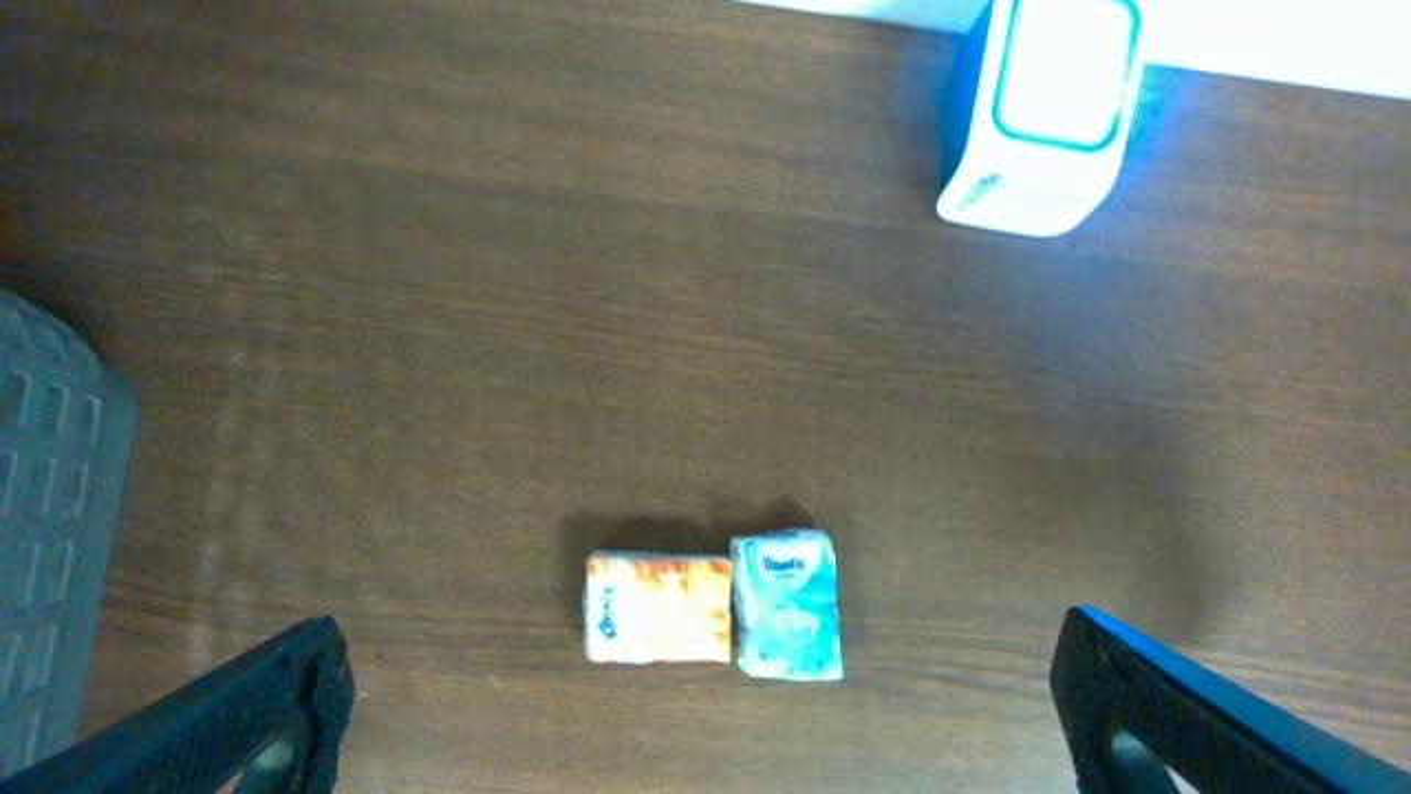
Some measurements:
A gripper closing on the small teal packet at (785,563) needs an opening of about 51 millimeters.
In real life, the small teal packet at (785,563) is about 73 millimeters long.
